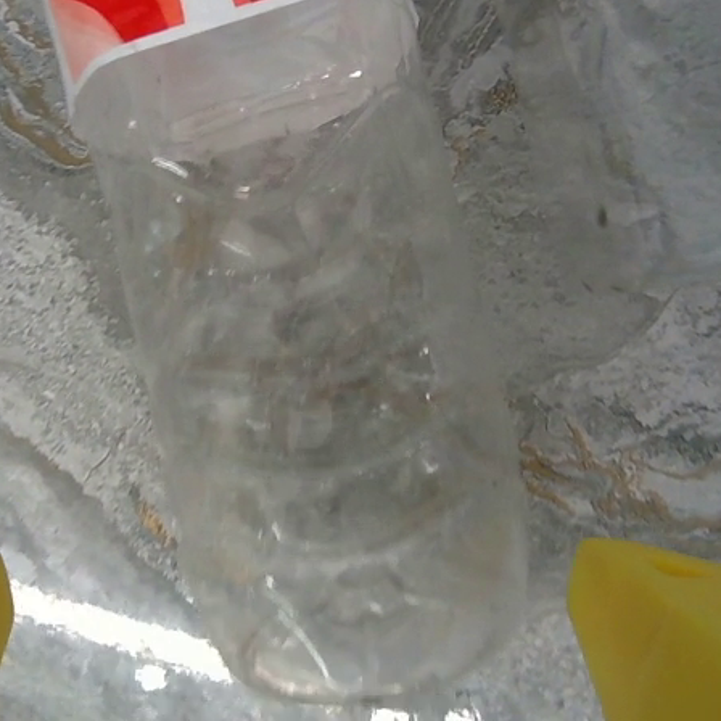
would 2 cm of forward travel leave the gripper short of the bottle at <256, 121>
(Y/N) Y
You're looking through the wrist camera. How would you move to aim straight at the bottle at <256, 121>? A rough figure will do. left 1 cm, then up 6 cm
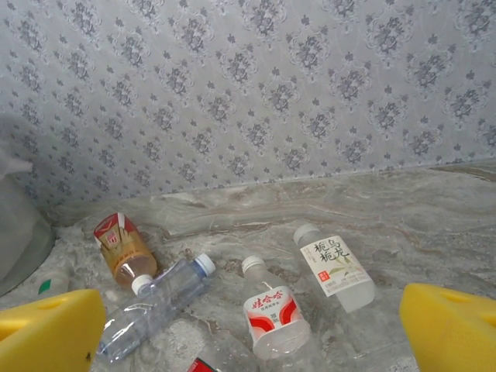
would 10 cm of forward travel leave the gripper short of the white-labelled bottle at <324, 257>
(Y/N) Y
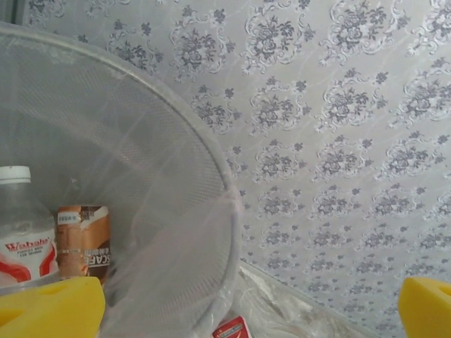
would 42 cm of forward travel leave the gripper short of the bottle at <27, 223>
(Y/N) N
